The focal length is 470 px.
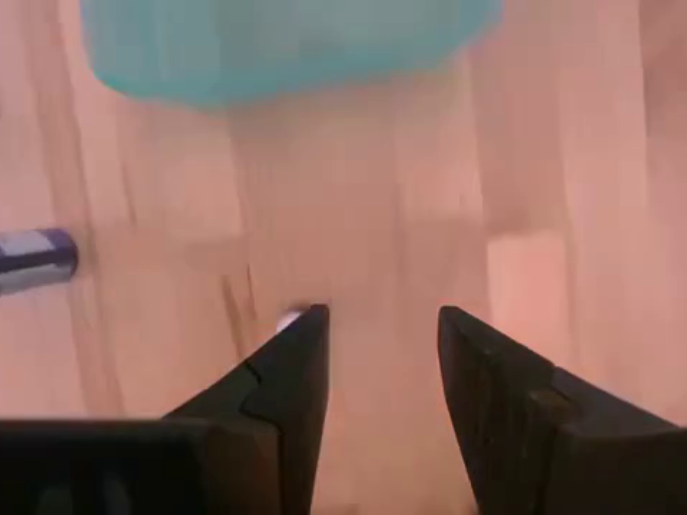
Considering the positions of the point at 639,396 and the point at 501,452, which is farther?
the point at 639,396

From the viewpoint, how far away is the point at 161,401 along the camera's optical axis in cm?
29.3

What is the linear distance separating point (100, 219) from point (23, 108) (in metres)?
0.082

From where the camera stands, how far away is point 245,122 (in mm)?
272

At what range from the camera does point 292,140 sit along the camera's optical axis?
0.891 ft

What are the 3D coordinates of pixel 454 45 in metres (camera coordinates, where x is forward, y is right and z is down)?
(0.261, 0.062, -0.120)

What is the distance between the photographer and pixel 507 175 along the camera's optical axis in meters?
0.266

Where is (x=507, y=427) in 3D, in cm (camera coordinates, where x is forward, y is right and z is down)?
(7.3, 2.6, 2.7)

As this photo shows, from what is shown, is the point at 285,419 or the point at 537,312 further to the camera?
the point at 537,312

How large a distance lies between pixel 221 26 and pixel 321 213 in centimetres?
12.3

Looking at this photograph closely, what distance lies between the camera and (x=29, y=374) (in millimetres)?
297

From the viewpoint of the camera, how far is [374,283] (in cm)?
27.7

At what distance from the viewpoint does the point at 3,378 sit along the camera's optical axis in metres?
0.299

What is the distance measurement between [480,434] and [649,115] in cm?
25.2

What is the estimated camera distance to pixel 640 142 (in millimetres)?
259

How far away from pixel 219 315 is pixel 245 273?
0.031 meters

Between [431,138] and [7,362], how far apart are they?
30.1 centimetres

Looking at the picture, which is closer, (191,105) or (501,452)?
(501,452)

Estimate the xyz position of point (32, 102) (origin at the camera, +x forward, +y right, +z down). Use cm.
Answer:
(27.9, -18.8, -9.4)

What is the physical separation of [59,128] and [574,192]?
1.007ft

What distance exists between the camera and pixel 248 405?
6.2cm
